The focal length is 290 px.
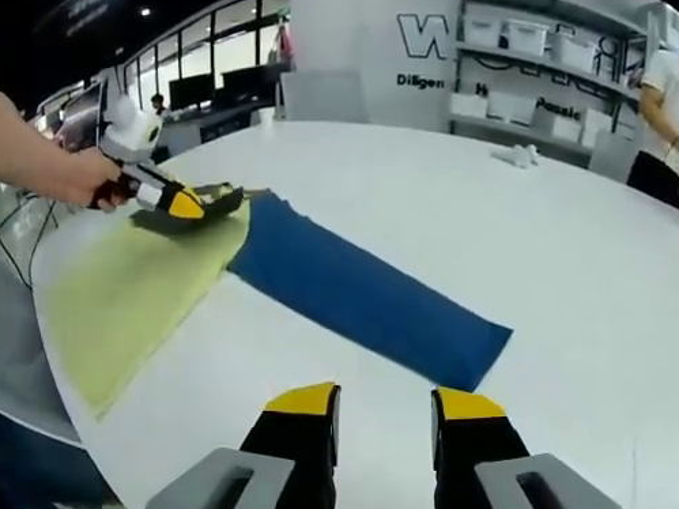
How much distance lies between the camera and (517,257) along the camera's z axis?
12.87 inches

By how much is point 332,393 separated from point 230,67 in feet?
15.530

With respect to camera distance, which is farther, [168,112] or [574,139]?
[168,112]

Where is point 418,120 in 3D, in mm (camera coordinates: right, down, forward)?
(705, -1262, 2417)

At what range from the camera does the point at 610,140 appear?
3.713 ft

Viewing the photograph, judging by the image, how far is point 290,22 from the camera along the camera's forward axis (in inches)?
86.95

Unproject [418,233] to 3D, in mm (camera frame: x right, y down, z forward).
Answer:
(107, -29, 382)

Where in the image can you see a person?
[676,100]

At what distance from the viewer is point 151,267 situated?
0.343 metres

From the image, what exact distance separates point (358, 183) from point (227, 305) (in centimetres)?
34.7

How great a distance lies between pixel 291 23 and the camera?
7.265ft

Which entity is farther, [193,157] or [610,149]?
[610,149]

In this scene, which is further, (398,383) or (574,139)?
(574,139)

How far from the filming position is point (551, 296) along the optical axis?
0.866 feet

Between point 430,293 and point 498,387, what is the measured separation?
0.123 m

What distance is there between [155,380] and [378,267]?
0.874 ft

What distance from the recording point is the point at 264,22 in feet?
9.473

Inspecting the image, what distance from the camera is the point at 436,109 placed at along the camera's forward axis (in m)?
2.283
